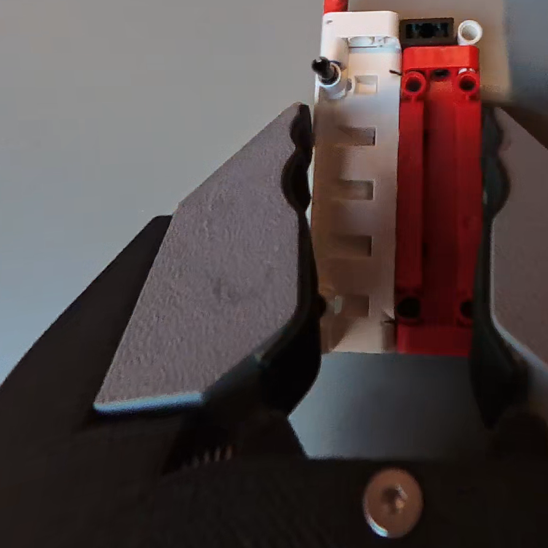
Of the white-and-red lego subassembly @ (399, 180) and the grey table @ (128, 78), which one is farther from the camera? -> the grey table
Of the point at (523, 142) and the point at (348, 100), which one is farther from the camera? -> the point at (348, 100)
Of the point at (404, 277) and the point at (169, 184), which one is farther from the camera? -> the point at (169, 184)
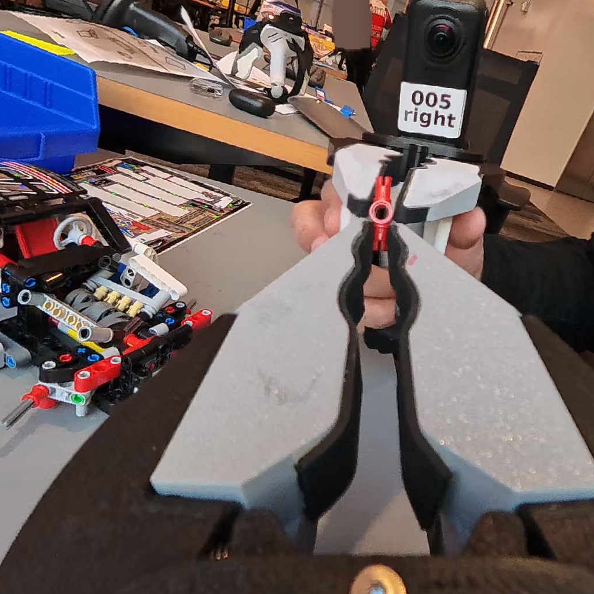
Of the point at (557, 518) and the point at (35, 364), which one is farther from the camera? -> the point at (35, 364)
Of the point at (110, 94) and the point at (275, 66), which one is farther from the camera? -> the point at (275, 66)
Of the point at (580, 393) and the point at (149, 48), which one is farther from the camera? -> the point at (149, 48)
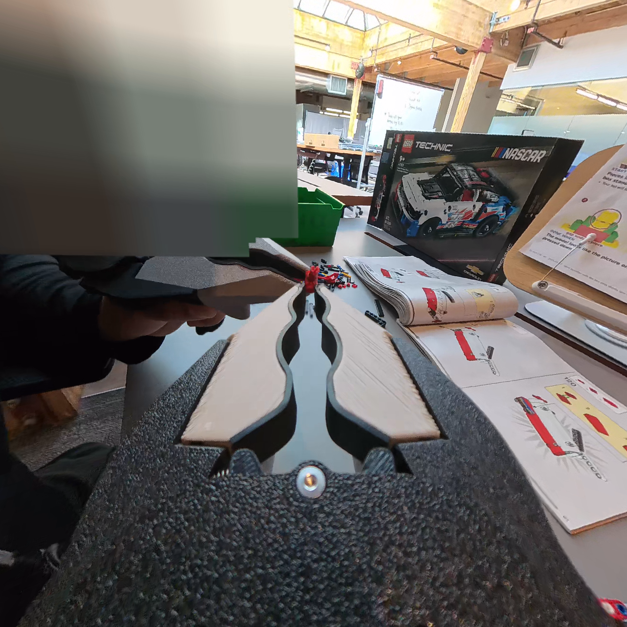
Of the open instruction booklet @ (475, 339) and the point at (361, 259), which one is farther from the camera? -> the point at (361, 259)
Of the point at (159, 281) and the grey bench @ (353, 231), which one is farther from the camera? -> the grey bench @ (353, 231)
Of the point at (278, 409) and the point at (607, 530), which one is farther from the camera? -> the point at (607, 530)
